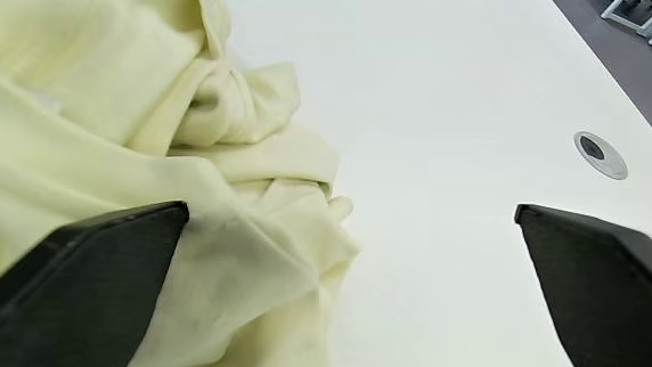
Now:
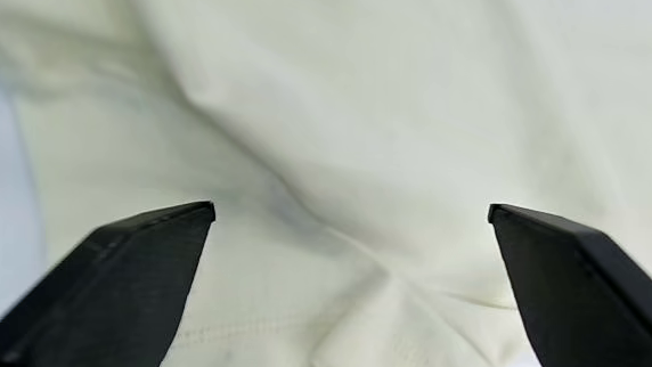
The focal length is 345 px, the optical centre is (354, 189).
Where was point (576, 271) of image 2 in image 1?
on the gripper
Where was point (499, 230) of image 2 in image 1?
on the gripper
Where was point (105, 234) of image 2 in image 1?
on the gripper
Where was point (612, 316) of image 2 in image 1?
on the gripper
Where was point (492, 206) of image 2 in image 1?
on the gripper
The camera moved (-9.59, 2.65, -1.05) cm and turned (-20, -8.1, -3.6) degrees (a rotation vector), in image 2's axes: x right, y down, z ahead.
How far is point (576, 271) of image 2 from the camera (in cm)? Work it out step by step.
In image 1: it moves with the camera, so can't triangulate
Depth: about 6.4 cm
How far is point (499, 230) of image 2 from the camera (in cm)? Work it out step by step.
In image 1: it moves with the camera, so can't triangulate
Depth: about 9.7 cm
